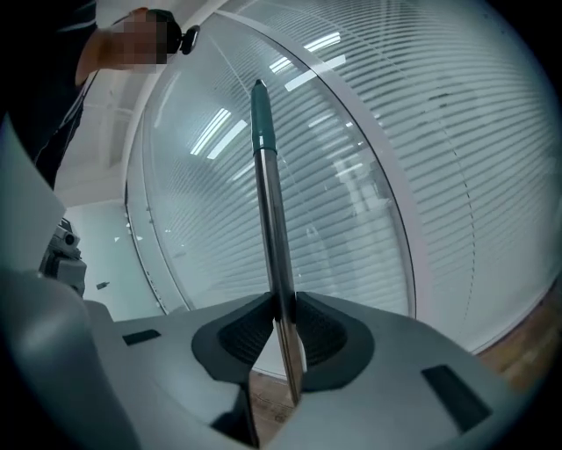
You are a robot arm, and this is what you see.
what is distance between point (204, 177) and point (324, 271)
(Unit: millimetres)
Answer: 447 millimetres
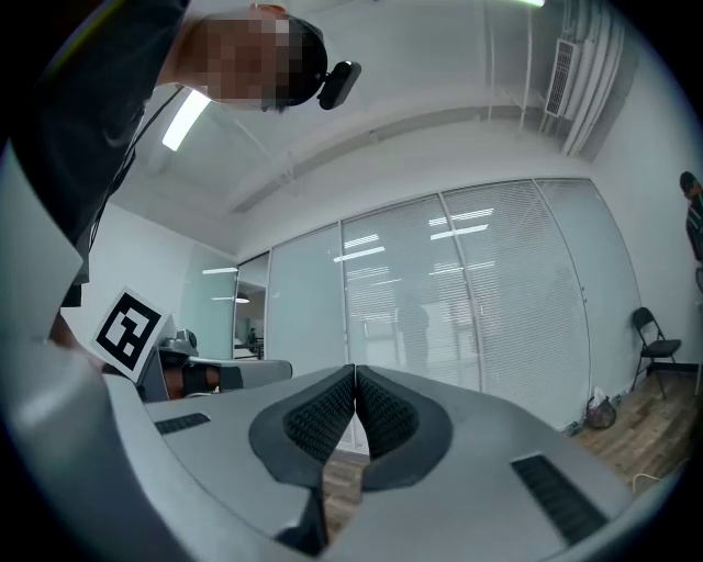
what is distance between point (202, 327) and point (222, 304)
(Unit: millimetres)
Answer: 430 millimetres
